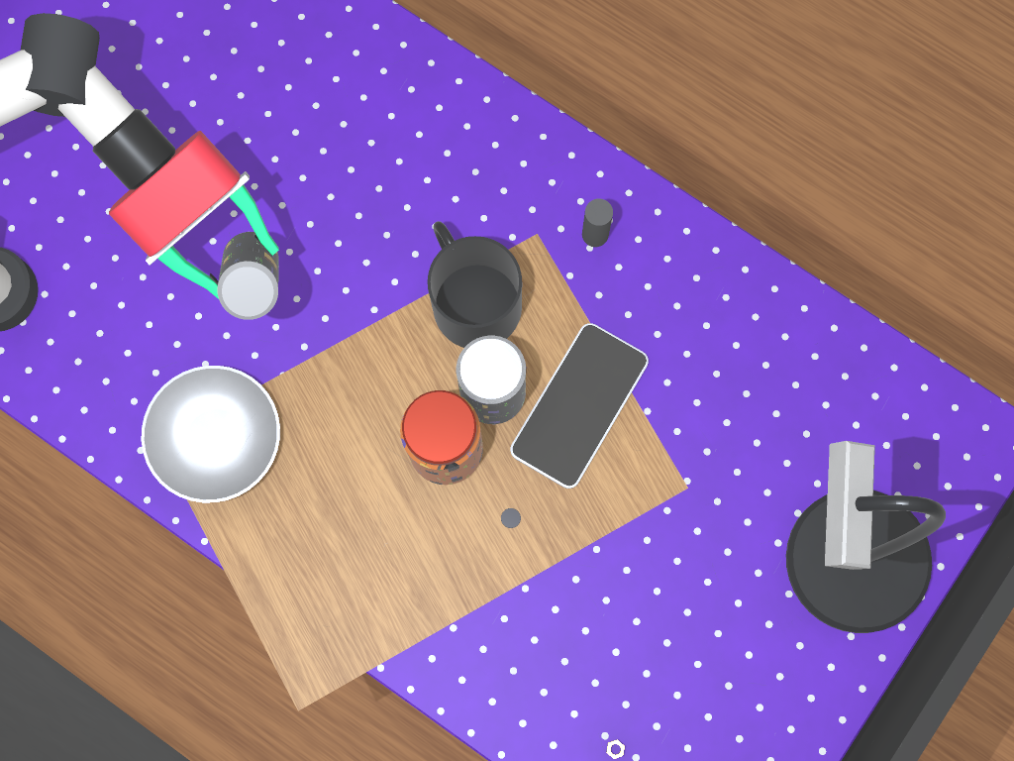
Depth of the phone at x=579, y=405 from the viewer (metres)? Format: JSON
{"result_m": 1.54}
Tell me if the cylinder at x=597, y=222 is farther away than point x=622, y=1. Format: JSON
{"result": false}
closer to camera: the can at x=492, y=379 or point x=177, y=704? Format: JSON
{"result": "can at x=492, y=379"}
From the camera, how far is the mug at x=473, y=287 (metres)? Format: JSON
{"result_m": 1.57}
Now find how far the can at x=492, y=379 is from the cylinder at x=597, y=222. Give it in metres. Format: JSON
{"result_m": 0.20}
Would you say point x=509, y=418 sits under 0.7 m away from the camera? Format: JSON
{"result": false}
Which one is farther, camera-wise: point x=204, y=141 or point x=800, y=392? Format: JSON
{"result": "point x=800, y=392"}
